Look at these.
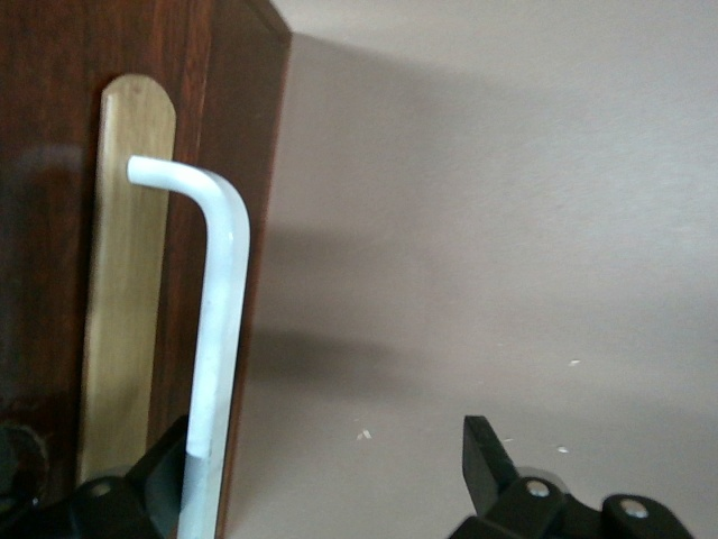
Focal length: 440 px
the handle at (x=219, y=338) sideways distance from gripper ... 0.029 metres to the left.
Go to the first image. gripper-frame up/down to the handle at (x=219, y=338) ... 0.048 metres up.
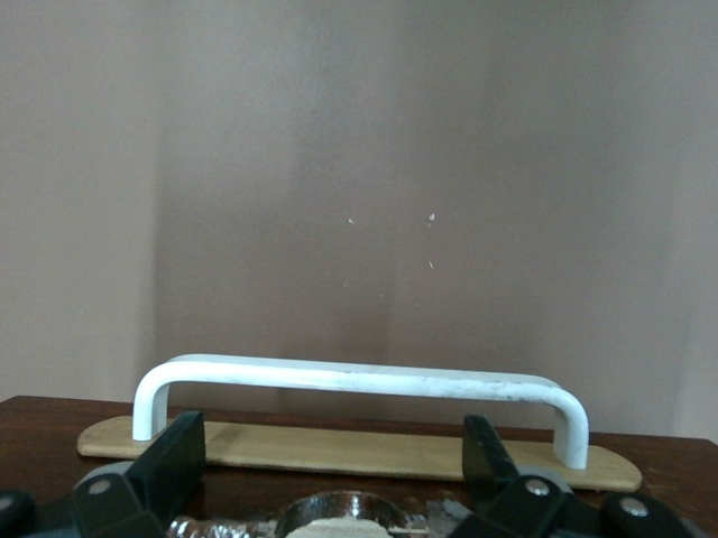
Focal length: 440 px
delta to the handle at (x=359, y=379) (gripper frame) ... 0.009 metres to the right, 0.021 metres up, 0.005 metres forward.
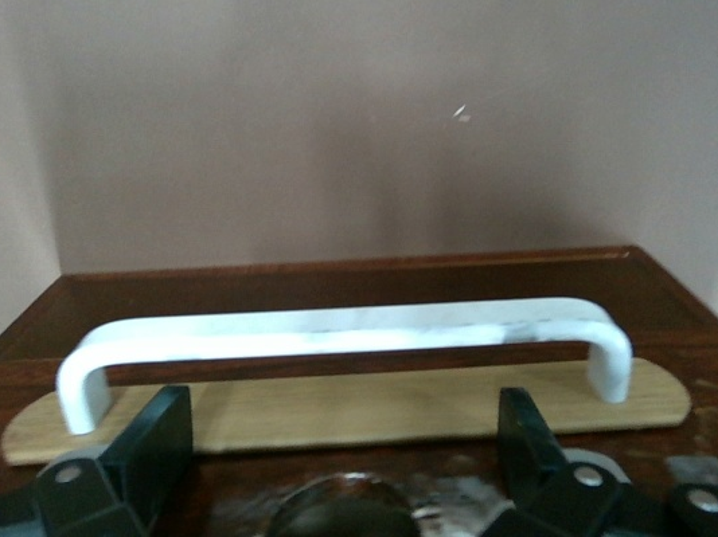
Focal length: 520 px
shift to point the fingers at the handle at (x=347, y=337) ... 0.003 metres to the right, 0.033 metres up.
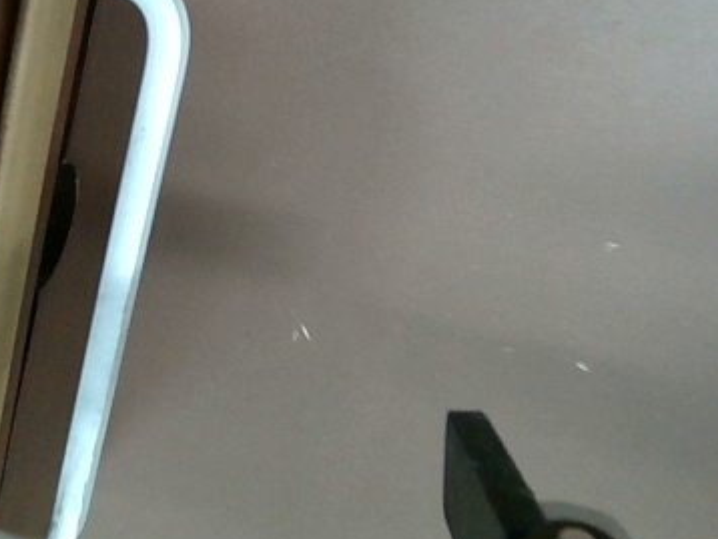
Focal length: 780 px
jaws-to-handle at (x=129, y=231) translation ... 0.020 metres to the left, 0.045 metres up, 0.015 metres forward.
